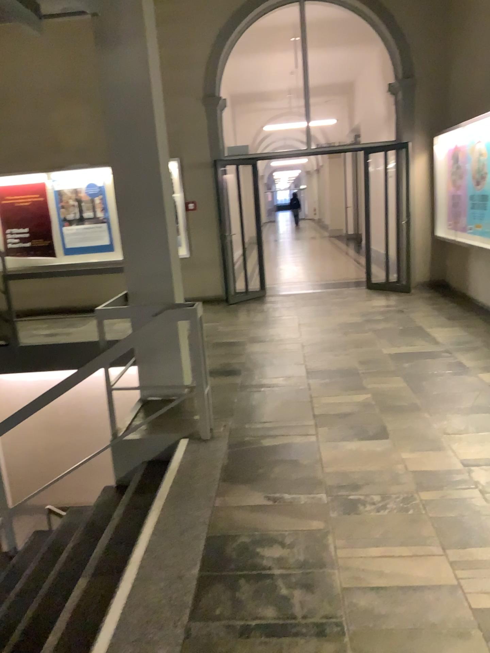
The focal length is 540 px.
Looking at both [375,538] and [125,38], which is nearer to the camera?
[375,538]

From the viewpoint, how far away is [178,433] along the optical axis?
12.3 ft

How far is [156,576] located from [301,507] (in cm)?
79

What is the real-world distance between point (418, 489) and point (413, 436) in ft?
2.14

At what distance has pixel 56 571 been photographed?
9.69 feet

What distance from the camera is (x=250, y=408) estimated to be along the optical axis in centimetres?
406

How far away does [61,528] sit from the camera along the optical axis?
3541 mm

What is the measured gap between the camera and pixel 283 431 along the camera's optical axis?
362cm

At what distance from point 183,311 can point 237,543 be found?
65.5 inches

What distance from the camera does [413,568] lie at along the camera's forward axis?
220 centimetres

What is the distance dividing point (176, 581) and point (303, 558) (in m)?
0.54

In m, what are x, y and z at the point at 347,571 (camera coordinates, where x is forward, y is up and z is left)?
(2.21, -1.02, -0.42)

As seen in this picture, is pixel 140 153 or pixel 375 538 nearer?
pixel 375 538

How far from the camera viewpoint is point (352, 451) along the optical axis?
3.25 metres

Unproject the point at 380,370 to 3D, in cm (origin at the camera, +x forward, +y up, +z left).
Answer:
(465, -43, -117)

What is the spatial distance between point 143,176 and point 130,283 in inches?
32.0

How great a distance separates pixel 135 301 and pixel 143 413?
86cm

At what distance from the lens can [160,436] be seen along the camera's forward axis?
148 inches

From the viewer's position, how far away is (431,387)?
4.17m

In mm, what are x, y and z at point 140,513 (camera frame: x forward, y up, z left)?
(3053, -1086, 581)
